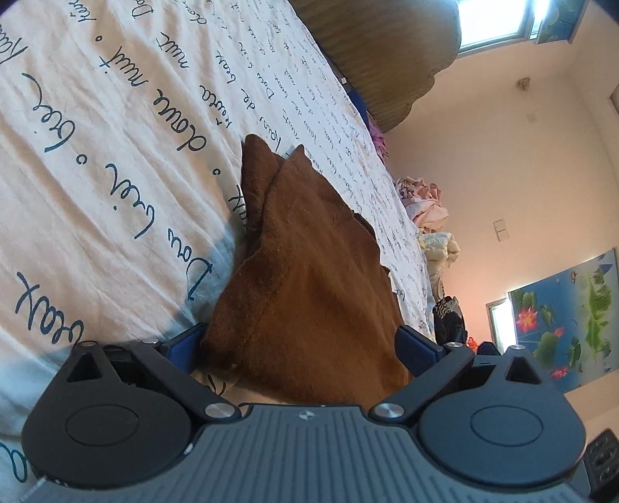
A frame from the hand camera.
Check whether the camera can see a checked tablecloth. No.
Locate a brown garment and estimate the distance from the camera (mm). (305,279), 207 millimeters
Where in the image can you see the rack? This image doesn't seem to have a rack in it.
